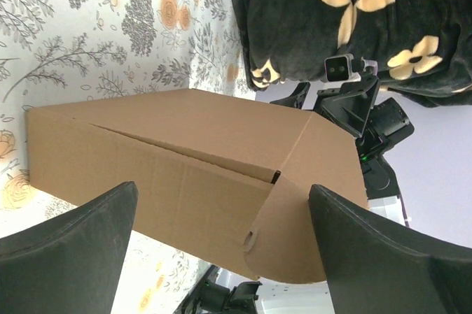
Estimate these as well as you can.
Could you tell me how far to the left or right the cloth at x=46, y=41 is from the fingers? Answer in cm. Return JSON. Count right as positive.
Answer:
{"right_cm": -13.0}
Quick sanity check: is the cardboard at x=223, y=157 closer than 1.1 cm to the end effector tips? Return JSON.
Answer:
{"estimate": false}
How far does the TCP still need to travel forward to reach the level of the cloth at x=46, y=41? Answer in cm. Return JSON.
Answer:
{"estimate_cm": 11.7}
